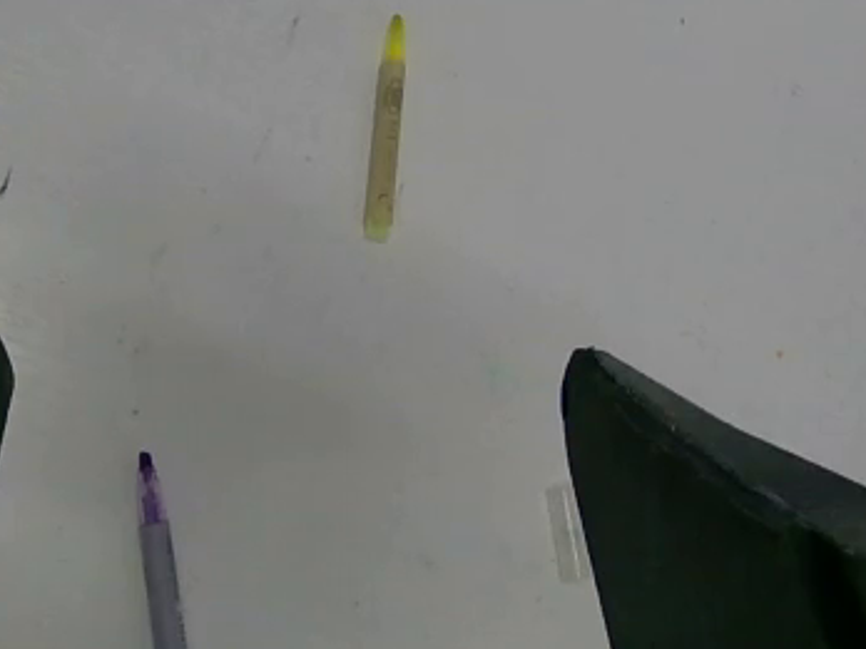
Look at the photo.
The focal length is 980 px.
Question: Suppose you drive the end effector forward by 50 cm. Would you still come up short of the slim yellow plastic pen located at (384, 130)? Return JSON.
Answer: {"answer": false}

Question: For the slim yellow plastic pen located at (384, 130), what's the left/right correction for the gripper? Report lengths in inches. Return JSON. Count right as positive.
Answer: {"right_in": 1.2}

